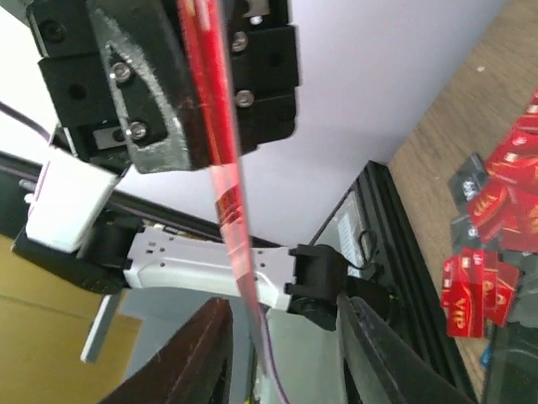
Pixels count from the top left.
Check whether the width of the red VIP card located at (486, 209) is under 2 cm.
no
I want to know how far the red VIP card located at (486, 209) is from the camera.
40.3 cm
